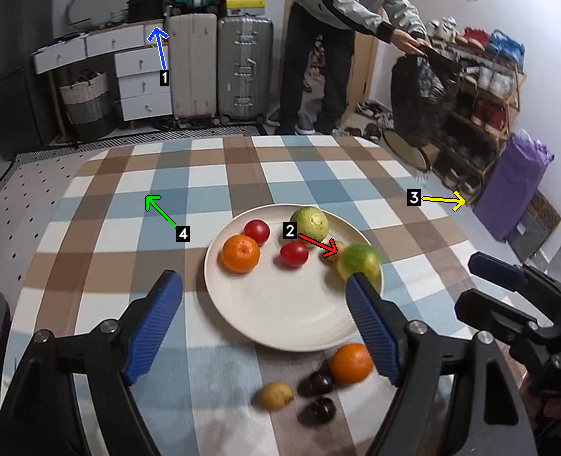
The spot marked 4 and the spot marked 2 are 0.322 m apart.
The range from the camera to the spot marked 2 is 0.325 m.
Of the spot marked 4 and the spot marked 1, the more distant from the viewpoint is the spot marked 1.
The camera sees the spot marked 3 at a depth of 1.400 m.
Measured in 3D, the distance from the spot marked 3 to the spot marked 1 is 2.334 m.
